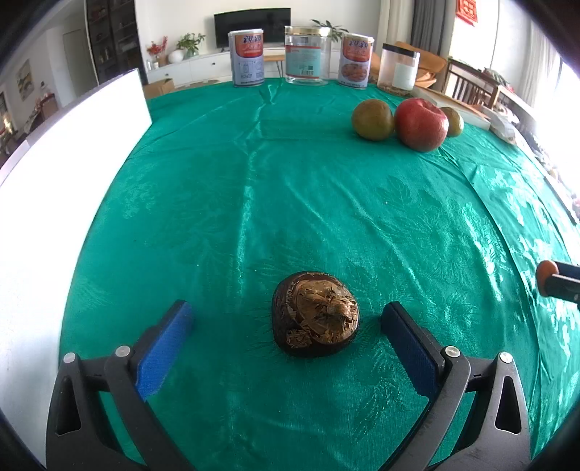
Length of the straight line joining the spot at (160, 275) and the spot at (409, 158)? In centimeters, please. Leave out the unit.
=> 25.0
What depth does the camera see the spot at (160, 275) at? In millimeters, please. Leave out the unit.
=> 123
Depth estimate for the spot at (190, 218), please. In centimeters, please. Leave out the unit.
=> 15.0
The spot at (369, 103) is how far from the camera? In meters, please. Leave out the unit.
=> 0.193
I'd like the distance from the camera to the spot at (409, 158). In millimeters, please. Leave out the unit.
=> 203
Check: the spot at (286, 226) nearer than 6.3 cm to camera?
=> nope
